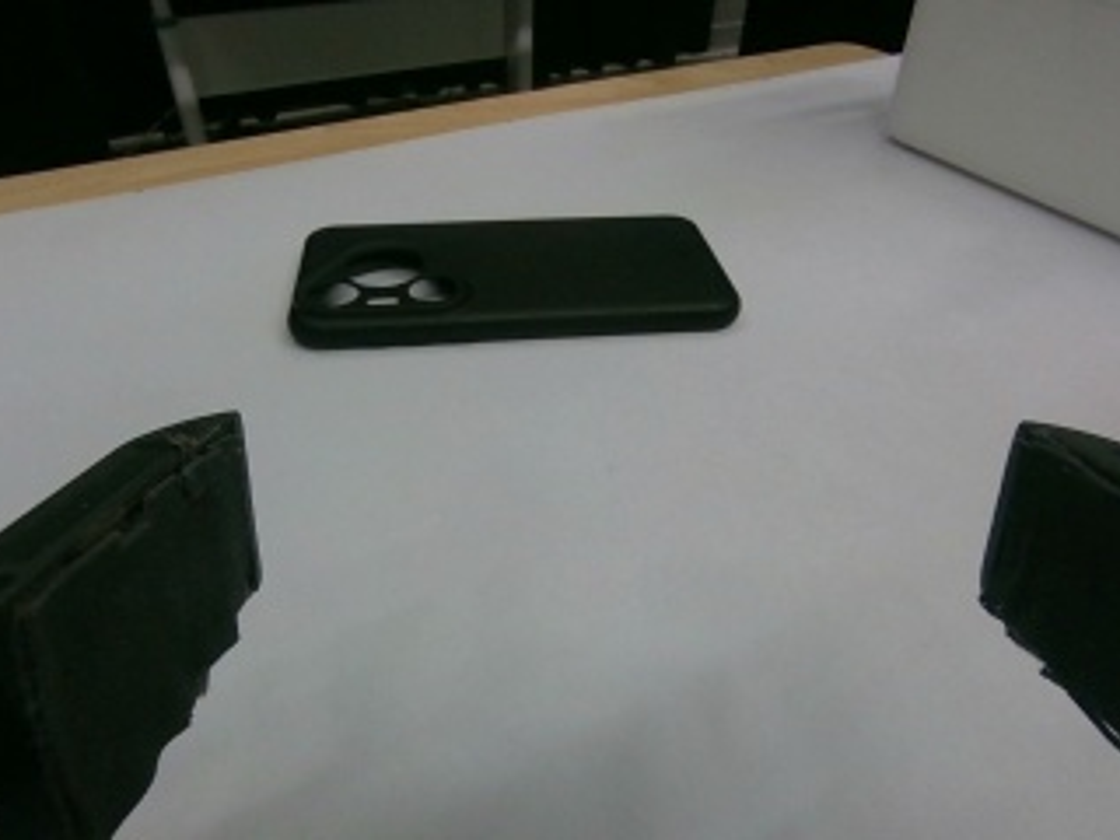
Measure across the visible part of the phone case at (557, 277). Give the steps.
Actual size ~ 16.1 cm
Edges: (300, 289), (724, 270)
Size in the image = sqrt((724 - 300)**2 + (289 - 270)**2) = 424 px
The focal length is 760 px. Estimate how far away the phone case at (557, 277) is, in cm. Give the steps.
Depth = focal length * actual size / size in the image = 760 * 16.1 / 424 = 28.9 cm
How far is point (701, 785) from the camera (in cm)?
15.7
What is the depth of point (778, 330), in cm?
28.5
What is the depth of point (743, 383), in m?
0.261
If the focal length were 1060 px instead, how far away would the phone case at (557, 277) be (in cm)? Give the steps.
Depth = focal length * actual size / size in the image = 1060 * 16.1 / 424 = 40.2 cm
